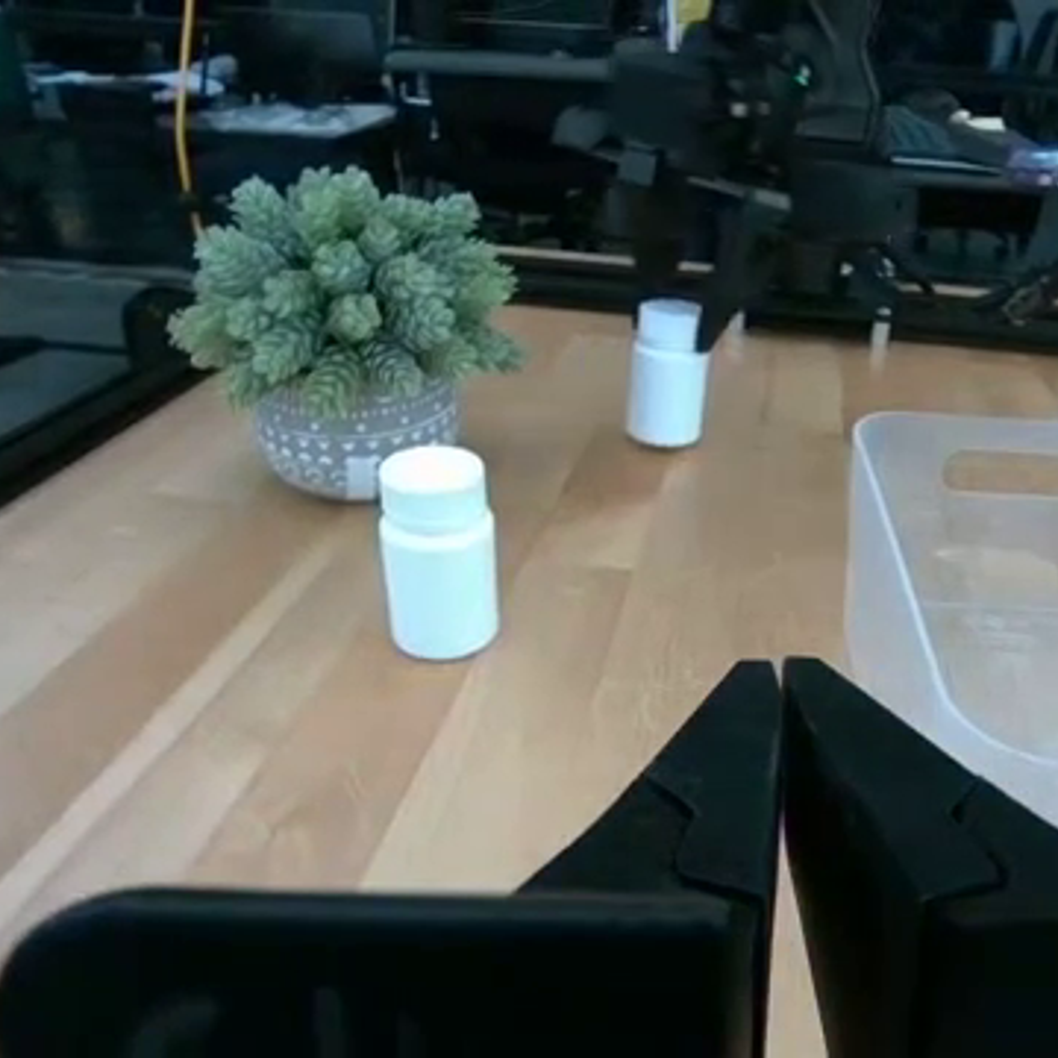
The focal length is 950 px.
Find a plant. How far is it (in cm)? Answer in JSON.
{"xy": [351, 283], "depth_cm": 39.5}
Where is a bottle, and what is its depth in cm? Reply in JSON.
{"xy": [436, 515], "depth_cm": 33.2}
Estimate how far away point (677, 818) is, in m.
0.068
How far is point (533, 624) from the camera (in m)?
0.385
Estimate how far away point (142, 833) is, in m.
0.280
